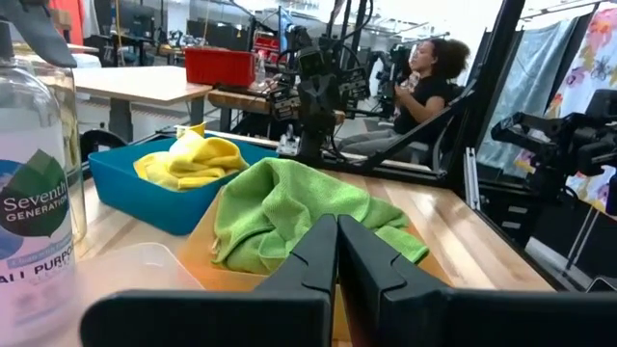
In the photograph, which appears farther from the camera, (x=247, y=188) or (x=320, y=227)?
(x=247, y=188)

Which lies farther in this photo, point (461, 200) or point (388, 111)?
point (388, 111)

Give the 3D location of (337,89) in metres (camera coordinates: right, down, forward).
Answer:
(0.049, -0.156, 0.563)

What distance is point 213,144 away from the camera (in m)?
0.468

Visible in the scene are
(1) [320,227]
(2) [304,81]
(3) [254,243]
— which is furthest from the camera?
(2) [304,81]

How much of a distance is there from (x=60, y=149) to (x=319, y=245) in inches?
9.41

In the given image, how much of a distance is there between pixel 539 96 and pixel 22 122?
344.0 cm

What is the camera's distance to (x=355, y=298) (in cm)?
8.0

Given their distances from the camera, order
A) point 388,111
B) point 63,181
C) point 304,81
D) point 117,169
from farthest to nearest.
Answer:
1. point 388,111
2. point 304,81
3. point 117,169
4. point 63,181

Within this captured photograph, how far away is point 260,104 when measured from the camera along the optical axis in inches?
71.15

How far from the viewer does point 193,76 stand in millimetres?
2047

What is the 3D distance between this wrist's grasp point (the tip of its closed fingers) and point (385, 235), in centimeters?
24.4

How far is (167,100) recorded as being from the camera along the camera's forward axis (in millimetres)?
1404

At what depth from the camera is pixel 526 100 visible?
113.34 inches

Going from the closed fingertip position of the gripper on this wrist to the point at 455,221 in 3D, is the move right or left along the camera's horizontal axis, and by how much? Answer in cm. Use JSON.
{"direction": "right", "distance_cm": 26.7}

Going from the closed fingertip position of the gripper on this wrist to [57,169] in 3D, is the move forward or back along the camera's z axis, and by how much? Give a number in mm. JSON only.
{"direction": "forward", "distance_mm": 114}

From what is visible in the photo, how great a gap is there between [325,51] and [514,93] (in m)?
3.206

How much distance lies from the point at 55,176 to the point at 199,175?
0.223 m

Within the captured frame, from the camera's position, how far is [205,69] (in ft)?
6.684

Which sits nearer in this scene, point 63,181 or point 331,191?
point 63,181

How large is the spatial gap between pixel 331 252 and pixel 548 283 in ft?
1.689

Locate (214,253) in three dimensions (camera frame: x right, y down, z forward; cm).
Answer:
(-10.8, 8.7, 34.8)

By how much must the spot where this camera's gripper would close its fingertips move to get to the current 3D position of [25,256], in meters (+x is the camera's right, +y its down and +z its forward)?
(-0.209, 0.038, 0.106)

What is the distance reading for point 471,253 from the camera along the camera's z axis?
1.607 ft

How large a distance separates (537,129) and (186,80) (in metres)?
1.997

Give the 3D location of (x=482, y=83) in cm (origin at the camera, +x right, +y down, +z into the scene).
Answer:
(38.9, -21.0, 70.3)

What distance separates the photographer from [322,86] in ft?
1.817
